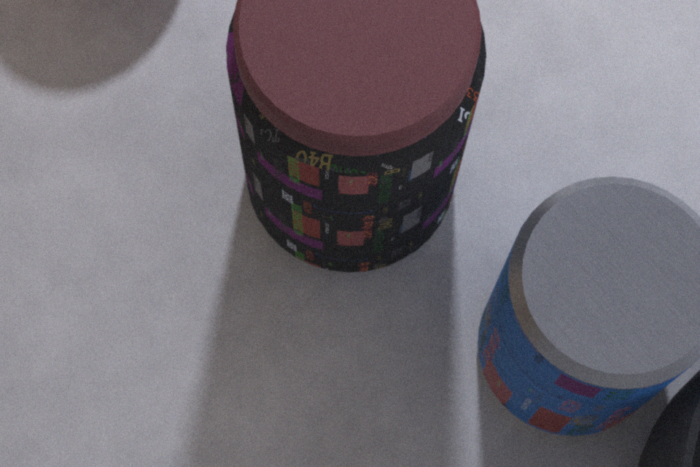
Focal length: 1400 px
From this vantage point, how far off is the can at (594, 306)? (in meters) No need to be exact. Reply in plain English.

0.47 metres, roughly.

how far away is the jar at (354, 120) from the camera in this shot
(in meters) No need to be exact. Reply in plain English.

The camera is 0.44 metres from the jar at (354, 120).

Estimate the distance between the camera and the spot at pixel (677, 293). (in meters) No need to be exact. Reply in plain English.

I'd estimate 0.47 metres.

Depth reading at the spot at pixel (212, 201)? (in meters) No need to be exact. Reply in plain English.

Close to 0.59 metres.

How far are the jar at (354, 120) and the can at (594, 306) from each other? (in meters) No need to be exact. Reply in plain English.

Around 0.10 metres.

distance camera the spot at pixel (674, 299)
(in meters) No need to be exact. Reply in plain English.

Roughly 0.47 metres.

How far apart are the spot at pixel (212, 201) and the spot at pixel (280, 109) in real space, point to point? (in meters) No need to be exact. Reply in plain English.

Straight line: 0.15 metres.

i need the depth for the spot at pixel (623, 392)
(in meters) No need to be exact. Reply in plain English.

Roughly 0.47 metres from the viewpoint.

